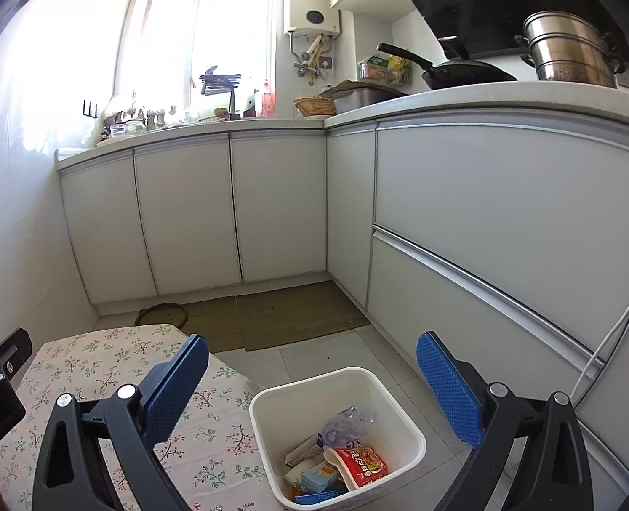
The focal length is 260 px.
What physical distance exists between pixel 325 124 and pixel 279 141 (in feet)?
0.644

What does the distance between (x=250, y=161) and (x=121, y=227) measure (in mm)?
603

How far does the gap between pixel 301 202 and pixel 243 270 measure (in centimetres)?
38.1

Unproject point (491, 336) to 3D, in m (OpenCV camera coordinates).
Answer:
(0.340, 0.151, 0.395)

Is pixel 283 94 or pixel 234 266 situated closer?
pixel 234 266

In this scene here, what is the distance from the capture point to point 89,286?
0.855 meters

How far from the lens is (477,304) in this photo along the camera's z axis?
0.431 metres

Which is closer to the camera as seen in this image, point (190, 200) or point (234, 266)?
point (190, 200)

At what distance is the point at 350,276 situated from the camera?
99.9 cm

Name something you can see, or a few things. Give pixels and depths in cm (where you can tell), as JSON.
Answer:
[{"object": "red snack packet", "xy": [362, 466], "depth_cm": 34.4}, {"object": "wok", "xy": [465, 77], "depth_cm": 50.6}, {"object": "white square trash bin", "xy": [393, 405], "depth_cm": 34.9}, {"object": "crushed clear bottle", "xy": [350, 422]}, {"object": "floral cloth", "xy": [107, 365], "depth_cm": 37.4}, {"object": "steel pot", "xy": [571, 49]}]

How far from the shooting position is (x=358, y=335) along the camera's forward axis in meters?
0.907

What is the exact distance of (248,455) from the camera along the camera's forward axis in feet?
0.875

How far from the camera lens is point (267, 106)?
137.8cm

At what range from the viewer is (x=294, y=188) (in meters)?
1.049

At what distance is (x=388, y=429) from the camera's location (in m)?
0.357

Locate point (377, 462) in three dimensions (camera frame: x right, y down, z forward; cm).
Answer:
(11.9, 38.4, 36.0)

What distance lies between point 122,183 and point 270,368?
893 mm
